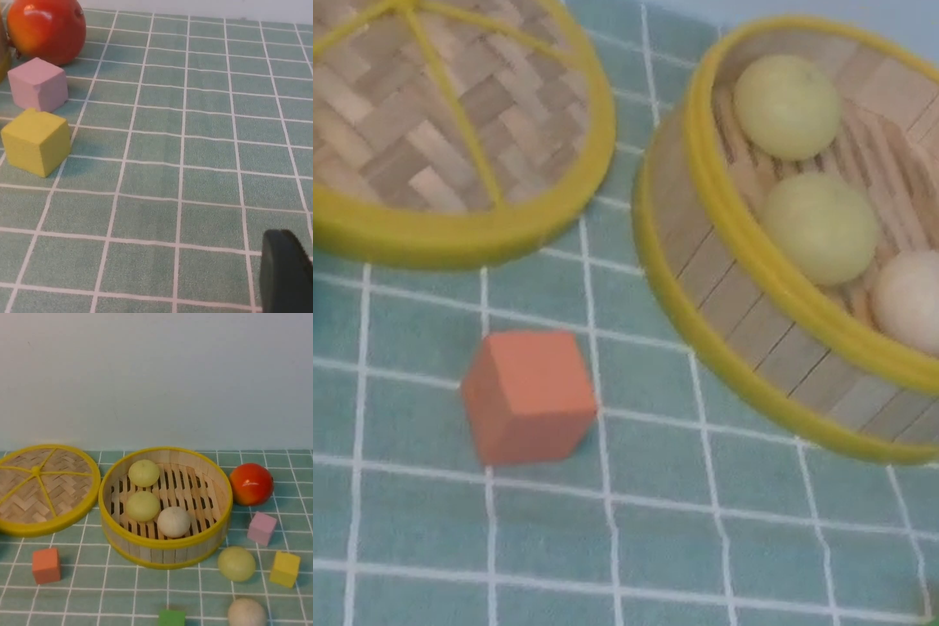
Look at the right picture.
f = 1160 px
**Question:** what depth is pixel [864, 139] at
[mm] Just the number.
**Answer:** 630

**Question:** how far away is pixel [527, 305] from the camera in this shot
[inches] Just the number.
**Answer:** 20

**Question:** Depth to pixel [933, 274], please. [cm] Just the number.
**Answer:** 52

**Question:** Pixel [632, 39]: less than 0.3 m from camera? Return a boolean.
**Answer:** False

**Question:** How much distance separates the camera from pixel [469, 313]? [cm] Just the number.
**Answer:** 48

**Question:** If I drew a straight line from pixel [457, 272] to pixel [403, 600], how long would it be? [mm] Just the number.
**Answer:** 152

